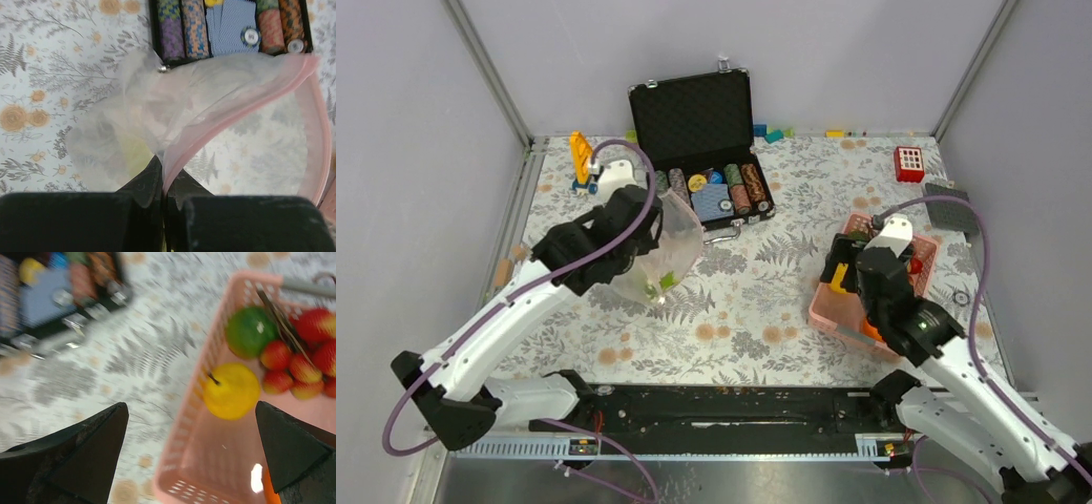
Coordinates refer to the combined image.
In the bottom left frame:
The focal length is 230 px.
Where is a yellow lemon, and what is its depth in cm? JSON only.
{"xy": [231, 390], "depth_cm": 25.9}
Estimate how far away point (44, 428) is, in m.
0.372
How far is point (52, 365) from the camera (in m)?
0.401
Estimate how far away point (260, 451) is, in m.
0.308
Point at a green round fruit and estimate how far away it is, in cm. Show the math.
Position in the image: (249, 332)
Endpoints: (230, 349), (267, 316)
Apparent size = sqrt((267 - 230)**2 + (349 - 316)**2) = 50 px
True size ~ 6.5 cm
Depth = focal length * true size / apparent size = 230 * 6.5 / 50 = 29.9 cm
